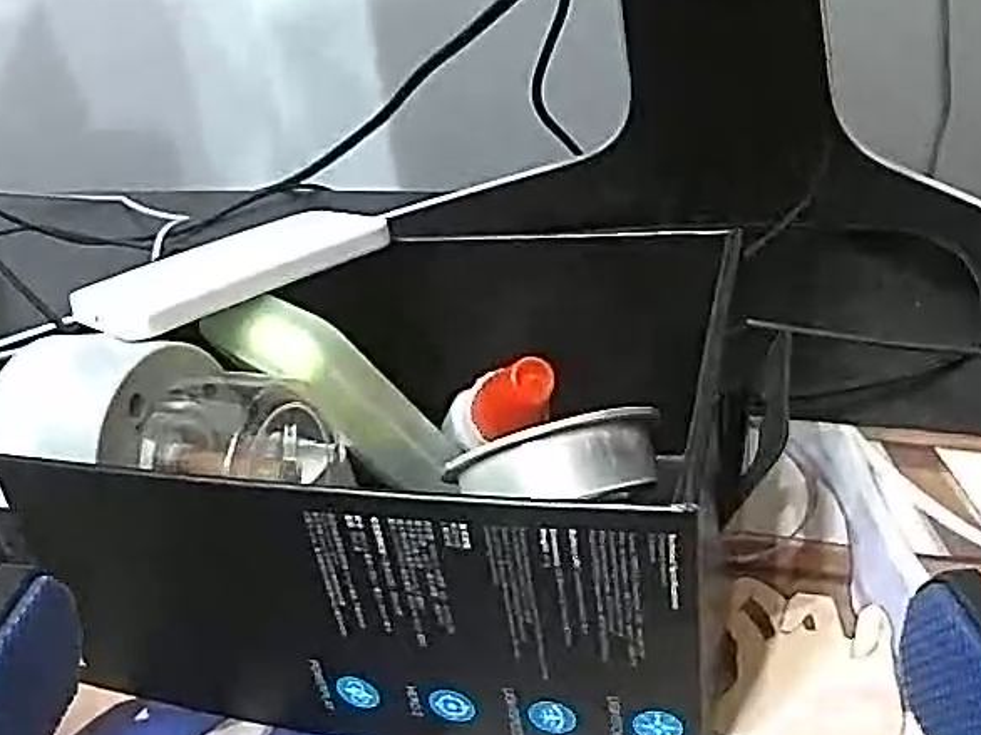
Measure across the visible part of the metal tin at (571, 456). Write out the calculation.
Real size: about 5.0 cm
Edges: (445, 466), (655, 450)
Size in the image = sqrt((655 - 445)^2 + (466 - 450)^2) = 211 px
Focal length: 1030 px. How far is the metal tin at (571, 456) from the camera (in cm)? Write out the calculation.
Distance = focal length * real size / size in the image = 1030 * 5.0 / 211 = 24.4 cm
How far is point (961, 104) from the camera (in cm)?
53.3
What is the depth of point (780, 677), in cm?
21.4
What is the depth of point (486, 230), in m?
0.462
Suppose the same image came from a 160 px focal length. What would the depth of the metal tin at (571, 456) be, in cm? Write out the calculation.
Distance = focal length * real size / size in the image = 160 * 5.0 / 211 = 3.8 cm
